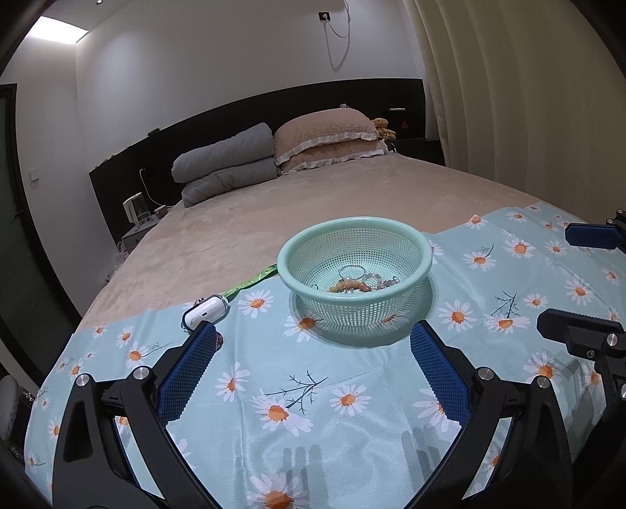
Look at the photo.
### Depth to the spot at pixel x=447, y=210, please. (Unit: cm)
It's roughly 53.3 centimeters from the lens.

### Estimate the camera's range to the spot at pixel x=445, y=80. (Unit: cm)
It's roughly 111.4 centimeters from the lens.

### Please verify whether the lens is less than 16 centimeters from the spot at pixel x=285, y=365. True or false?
False.

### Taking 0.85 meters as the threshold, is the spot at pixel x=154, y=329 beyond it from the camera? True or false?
False.

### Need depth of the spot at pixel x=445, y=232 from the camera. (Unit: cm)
44.3 centimeters from the camera.

